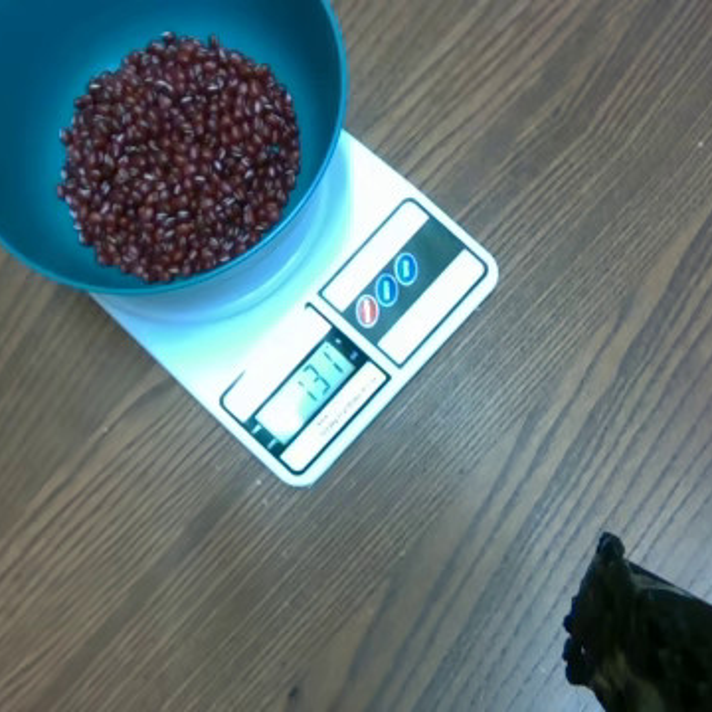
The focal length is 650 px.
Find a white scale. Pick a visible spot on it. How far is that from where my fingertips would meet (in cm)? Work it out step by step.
Where the fingertips would meet: at (275, 585), depth ~ 9.5 cm
White scale: at (293, 343), depth ~ 32.1 cm
Forward = object depth - fingertip depth = 32.1 - 9.5 = 22.6 cm
Right of the fingertips ~ 0.7 cm
Down from the fingertips ~ -4.1 cm
Straight-line distance = sqrt(forward**2 + right**2 + down**2) = sqrt(22.6**2 + 0.7**2 + (-4.1)**2) = 23.0 cm
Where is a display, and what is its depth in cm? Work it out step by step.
Pixel: (325, 372)
Edge pixels: (270, 431), (341, 352)
Size in pixels = sqrt((341 - 270)**2 + (431 - 352)**2) = 106 px
Physical size ~ 5.3 cm
Distance from the camera = focal length * physical size / size in pixels = 650 * 5.3 / 106 = 32.5 cm
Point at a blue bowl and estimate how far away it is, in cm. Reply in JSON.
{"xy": [44, 42], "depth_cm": 30.1}
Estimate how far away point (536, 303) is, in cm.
32.8
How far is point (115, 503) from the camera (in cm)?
34.2
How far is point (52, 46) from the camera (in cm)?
30.5
